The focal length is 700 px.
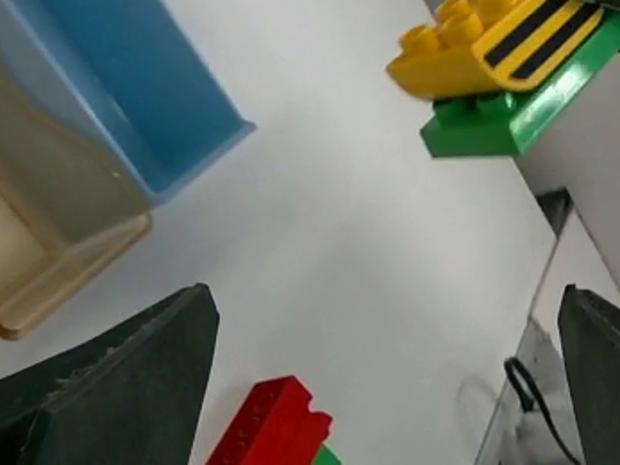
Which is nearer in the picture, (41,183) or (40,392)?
(40,392)

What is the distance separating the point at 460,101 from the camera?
0.18 meters

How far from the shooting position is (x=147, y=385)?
0.393 ft

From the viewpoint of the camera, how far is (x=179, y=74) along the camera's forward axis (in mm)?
358

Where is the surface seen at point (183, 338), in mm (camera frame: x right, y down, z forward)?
(-23, 20, 138)

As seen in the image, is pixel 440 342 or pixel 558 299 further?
pixel 558 299

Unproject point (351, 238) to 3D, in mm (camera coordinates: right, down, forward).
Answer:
(31, 4, 503)

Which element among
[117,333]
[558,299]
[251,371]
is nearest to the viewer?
[117,333]

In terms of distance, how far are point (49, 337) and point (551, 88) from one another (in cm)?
25.8

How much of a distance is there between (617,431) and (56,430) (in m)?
0.08

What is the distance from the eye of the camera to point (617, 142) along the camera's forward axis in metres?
0.72

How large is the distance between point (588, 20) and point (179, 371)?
13.4cm

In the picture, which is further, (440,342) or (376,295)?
(440,342)

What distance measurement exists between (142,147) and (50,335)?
4.37 inches

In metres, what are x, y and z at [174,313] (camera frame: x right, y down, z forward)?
(-0.024, 0.015, 0.133)

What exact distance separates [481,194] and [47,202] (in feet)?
1.40

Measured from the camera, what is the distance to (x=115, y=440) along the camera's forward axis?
0.11 m

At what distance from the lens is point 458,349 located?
22.07 inches

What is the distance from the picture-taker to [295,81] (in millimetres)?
509

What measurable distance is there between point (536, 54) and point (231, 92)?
1.039 ft

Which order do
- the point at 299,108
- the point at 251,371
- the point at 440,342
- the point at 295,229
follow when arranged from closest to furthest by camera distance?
1. the point at 251,371
2. the point at 295,229
3. the point at 299,108
4. the point at 440,342

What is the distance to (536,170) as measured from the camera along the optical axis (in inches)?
30.86

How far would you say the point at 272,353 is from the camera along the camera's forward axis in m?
0.43
